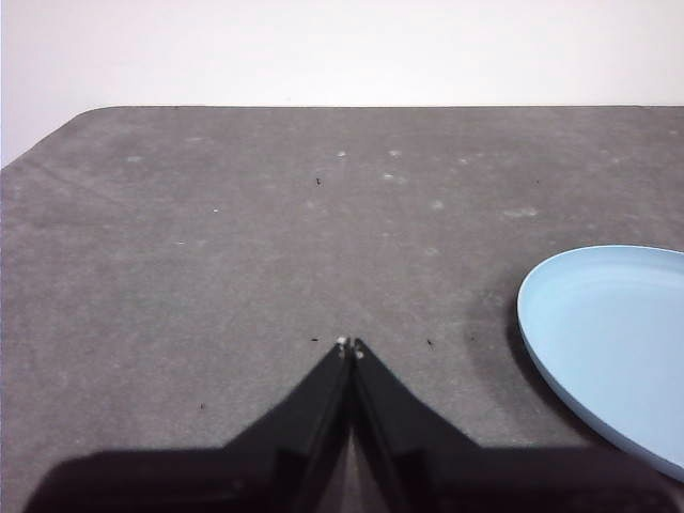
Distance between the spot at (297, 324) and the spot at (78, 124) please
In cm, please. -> It's about 50.8 centimetres.
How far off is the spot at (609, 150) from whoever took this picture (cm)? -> Estimated at 59.7 centimetres.
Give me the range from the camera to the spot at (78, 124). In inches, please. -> I'd say 25.3 inches.
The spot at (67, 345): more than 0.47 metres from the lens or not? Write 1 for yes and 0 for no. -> 0
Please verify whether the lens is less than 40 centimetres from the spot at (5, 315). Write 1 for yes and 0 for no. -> 1
